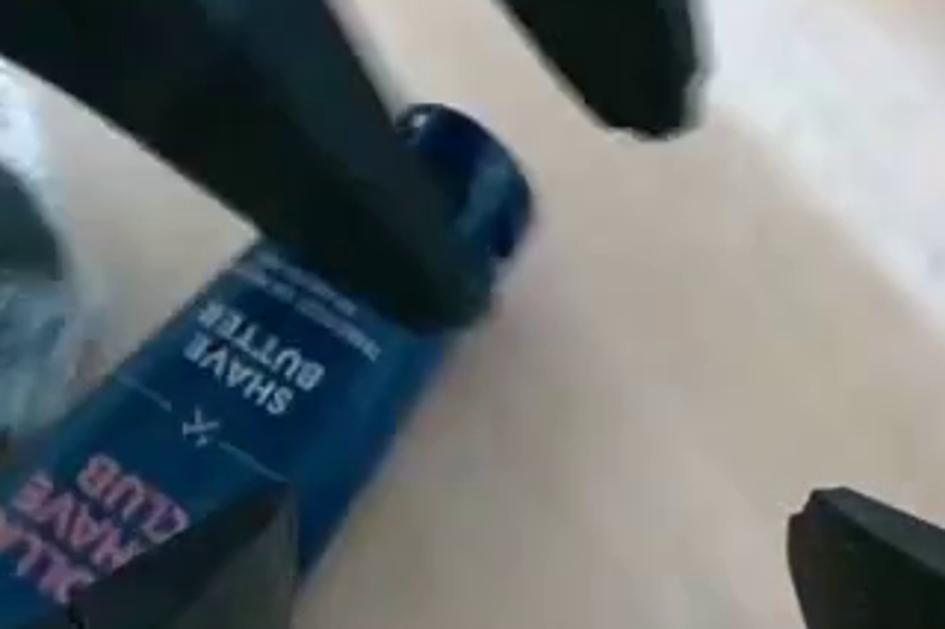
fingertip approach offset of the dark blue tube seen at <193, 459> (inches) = 0.2
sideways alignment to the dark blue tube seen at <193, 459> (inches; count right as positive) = -1.6
